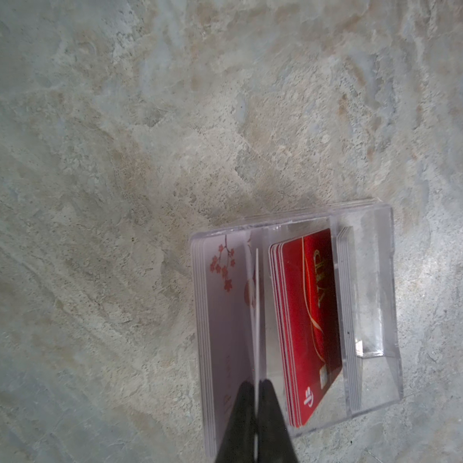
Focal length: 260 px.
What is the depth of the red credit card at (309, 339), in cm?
12.9
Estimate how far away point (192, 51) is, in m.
0.16
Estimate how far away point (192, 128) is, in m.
0.17
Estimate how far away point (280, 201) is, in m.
0.17
